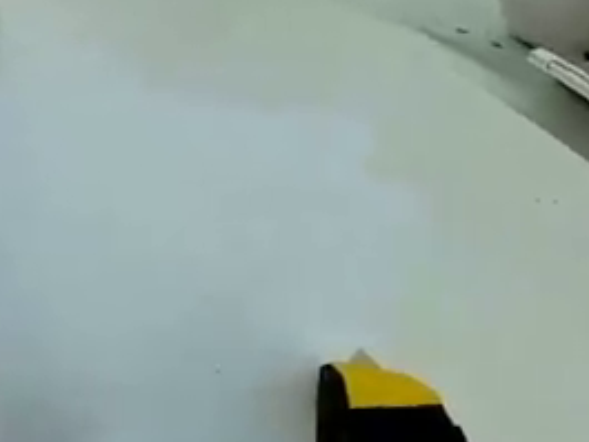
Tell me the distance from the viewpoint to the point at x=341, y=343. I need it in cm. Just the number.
14.6
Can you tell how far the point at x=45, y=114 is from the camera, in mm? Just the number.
228
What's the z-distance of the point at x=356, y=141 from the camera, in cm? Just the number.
22.9
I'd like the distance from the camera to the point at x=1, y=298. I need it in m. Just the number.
0.139
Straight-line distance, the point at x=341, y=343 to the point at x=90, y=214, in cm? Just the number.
11.0
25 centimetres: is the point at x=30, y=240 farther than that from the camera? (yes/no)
no
